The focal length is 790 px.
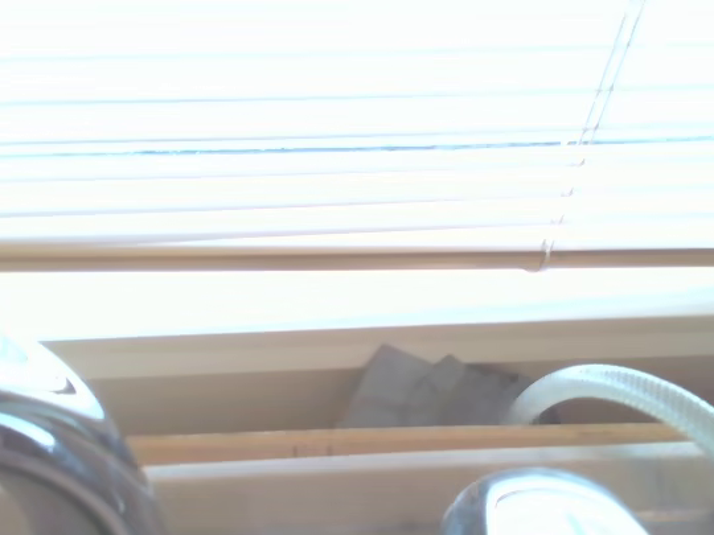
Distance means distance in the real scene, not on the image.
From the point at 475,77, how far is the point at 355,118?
8.9 centimetres

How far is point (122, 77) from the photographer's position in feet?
1.754

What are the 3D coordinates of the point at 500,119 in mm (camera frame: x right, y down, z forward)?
(104, -108, 578)

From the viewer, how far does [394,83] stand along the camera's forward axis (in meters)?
0.555

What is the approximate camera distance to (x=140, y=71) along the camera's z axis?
533 mm

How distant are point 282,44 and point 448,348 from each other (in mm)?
275

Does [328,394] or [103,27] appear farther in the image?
[328,394]

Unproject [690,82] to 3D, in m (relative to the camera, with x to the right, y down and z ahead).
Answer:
(0.234, -0.130, 0.561)

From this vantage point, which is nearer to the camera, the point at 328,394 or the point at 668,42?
the point at 668,42

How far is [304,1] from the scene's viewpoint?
0.502 m

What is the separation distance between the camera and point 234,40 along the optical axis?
520 mm

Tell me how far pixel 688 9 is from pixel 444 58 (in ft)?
0.519

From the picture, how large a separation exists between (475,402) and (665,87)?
275 millimetres

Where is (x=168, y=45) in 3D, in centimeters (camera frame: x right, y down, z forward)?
(-12.2, -14.4, 51.9)

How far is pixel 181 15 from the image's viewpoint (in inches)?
19.83

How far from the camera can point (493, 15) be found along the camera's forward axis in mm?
518

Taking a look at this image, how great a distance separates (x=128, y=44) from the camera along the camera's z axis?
51.7cm

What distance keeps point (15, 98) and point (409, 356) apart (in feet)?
1.134

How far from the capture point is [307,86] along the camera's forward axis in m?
0.549

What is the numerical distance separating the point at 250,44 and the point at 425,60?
0.386 feet
